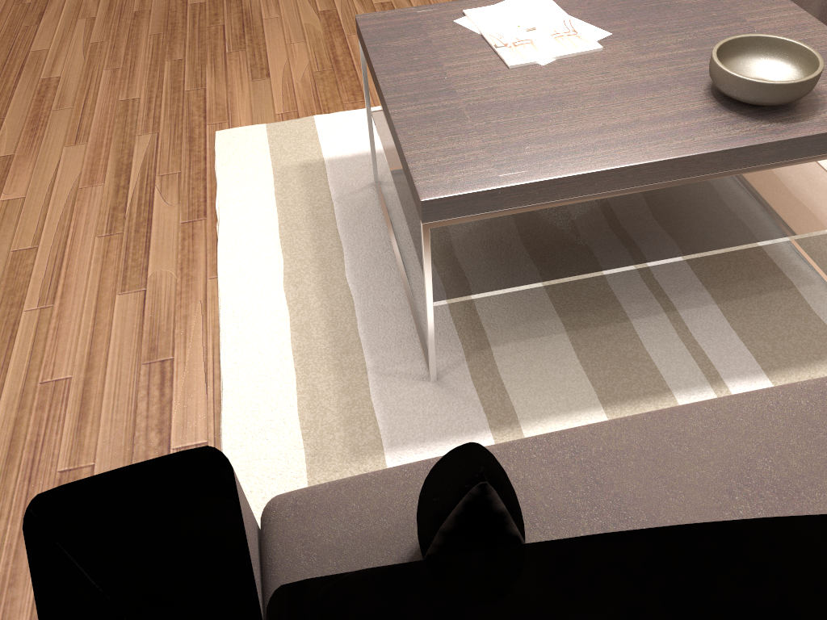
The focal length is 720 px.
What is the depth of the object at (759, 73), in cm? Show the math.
Edges: (709, 63), (820, 76)
Physical span: about 23.9 cm
Apparent span = sqrt((820 - 709)^2 + (76 - 63)^2) = 112 px
Distance = focal length * physical span / apparent span = 720 * 23.9 / 112 = 153.6 cm
